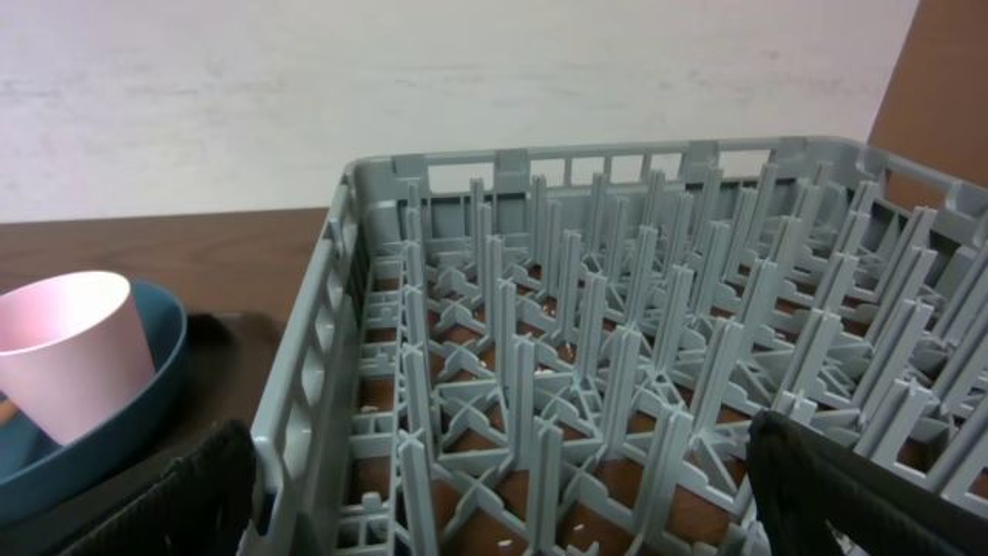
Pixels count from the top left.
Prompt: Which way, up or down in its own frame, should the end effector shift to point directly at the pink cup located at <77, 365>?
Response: Down.

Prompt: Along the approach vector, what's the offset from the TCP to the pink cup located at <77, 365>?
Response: 138 mm.

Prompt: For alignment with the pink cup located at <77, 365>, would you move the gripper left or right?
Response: Left.

